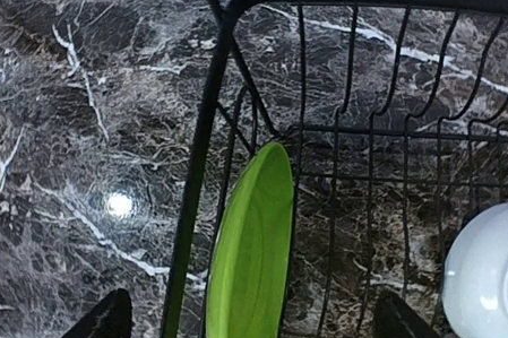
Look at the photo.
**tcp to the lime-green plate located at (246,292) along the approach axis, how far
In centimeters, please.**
approximately 4.4 cm

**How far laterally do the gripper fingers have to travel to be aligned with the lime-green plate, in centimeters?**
0.3 cm left

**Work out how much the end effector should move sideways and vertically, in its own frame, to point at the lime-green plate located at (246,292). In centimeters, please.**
0.3 cm left, 4.5 cm down

